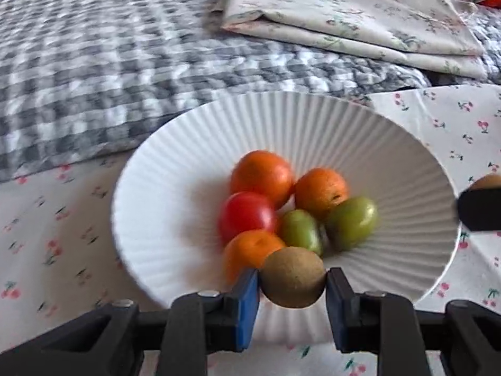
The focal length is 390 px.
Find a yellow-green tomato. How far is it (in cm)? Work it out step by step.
Position in the image: (352, 220)
Opposite edges: (328, 237), (376, 208)
Apparent size = √((376 - 328)² + (237 - 208)²) = 56 px
Real size ≈ 3.5 cm
Distance from the camera = focal length · real size / apparent size = 390 · 3.5 / 56 = 24.4 cm
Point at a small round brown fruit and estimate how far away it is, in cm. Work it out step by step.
Position in the image: (291, 272)
Opposite edges: (260, 277), (325, 277)
Apparent size = 325 - 260 = 65 px
Real size ≈ 2.4 cm
Distance from the camera = focal length · real size / apparent size = 390 · 2.4 / 65 = 14.4 cm
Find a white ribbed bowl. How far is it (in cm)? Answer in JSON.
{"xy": [170, 194], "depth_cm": 25.3}
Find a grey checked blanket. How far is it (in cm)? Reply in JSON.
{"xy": [64, 74], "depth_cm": 30.3}
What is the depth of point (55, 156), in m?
0.283
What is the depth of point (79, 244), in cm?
24.0
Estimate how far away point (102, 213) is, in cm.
26.1
